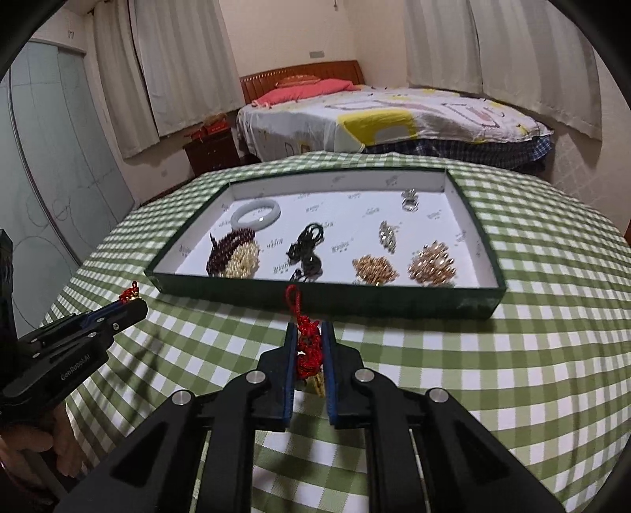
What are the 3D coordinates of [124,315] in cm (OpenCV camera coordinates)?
(-14.3, 3.5, 14.6)

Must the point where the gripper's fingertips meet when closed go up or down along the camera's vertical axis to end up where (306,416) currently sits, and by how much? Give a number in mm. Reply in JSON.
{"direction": "down", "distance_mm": 53}

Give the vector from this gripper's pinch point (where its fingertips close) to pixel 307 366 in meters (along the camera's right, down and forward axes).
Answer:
(-0.001, 0.012, -0.013)

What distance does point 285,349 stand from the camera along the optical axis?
3.86 inches

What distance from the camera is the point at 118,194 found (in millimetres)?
1694

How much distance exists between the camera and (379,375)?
7.7cm

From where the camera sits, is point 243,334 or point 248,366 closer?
point 248,366

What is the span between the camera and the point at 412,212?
0.852ft

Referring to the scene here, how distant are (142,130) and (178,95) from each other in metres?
0.478

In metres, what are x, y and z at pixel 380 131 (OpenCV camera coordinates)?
(0.179, -0.342, 0.505)

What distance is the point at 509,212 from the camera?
0.753 ft

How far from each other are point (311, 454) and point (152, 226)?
47.5cm

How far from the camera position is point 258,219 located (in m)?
0.289

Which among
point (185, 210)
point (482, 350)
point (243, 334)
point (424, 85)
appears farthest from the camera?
point (424, 85)

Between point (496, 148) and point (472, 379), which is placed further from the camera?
point (496, 148)

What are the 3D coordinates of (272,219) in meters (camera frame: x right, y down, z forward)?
(-0.044, -0.064, 0.296)

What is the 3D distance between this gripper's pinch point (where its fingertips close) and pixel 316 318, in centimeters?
5.4

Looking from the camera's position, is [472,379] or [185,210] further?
[185,210]

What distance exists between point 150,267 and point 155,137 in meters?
2.350

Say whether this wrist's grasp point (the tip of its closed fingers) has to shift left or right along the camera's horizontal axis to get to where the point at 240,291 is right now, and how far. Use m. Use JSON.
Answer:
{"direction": "left", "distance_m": 0.055}

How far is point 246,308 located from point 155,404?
11.9cm

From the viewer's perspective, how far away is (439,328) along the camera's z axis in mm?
153

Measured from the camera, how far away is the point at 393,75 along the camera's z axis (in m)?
1.707

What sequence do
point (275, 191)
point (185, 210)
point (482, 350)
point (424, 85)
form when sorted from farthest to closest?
point (424, 85), point (185, 210), point (275, 191), point (482, 350)

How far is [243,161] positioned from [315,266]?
241.4cm

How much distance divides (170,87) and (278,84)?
1067mm

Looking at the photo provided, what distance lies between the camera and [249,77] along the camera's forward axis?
178.9 centimetres
